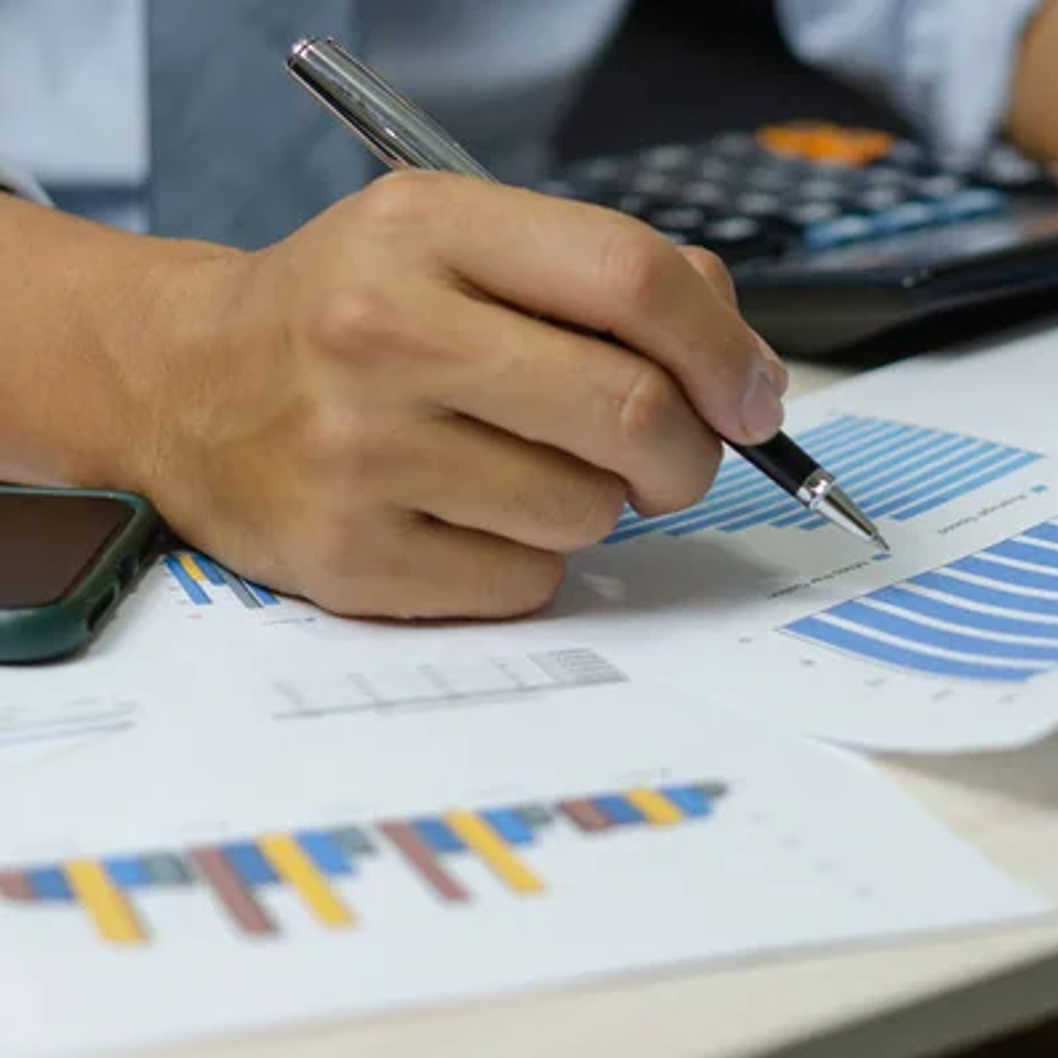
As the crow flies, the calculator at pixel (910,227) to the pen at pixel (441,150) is 0.194m.
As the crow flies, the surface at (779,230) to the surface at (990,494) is 0.176m.
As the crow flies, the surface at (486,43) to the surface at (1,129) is 0.158m.
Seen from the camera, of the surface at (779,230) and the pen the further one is the surface at (779,230).
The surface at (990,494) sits 0.503m from the camera.
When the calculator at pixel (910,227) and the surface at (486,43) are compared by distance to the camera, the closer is the calculator at pixel (910,227).
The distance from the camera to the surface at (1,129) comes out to 0.729m.
